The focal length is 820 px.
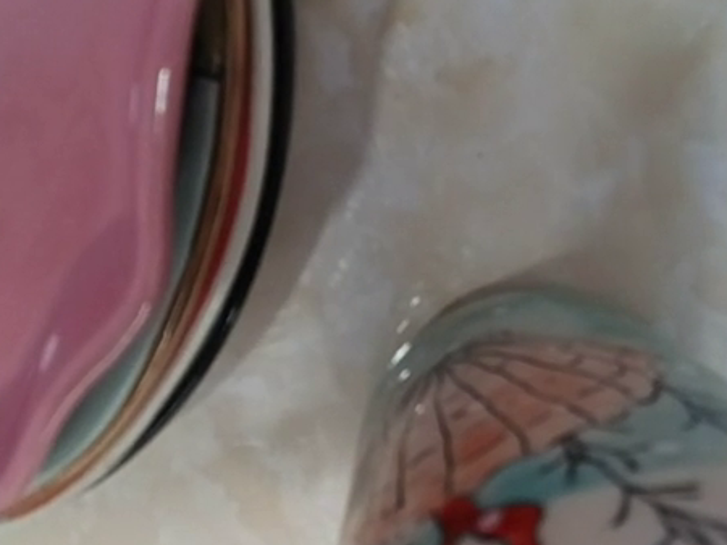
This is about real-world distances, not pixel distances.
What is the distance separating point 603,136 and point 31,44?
110 millimetres

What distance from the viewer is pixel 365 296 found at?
0.18m

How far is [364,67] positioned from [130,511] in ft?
0.41

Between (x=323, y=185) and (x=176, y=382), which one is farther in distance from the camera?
(x=323, y=185)

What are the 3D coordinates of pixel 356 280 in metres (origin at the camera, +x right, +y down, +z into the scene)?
(-0.002, 0.002, 0.179)

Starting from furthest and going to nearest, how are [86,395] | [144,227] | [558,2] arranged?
[558,2] → [86,395] → [144,227]

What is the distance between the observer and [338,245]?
0.18m

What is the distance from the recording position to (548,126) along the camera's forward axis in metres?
0.17

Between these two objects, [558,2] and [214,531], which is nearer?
[558,2]

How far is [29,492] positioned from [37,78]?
7.9cm

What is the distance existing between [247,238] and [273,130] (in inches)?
0.77

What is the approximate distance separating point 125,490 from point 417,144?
0.11 meters

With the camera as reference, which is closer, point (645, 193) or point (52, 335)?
point (52, 335)

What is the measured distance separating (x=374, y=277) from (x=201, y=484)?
68mm

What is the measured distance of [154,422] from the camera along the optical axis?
0.16m

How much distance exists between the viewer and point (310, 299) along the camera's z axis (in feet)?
0.60

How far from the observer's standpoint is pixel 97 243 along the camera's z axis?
0.13 m

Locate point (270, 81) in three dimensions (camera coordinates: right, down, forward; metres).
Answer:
(-0.015, -0.032, 0.136)

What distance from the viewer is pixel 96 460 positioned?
0.15 metres

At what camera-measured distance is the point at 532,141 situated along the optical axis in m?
0.17

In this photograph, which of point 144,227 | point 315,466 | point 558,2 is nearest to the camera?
point 144,227

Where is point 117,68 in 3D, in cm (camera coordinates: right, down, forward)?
(-3.6, -3.1, 11.8)

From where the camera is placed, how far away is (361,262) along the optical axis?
178 millimetres
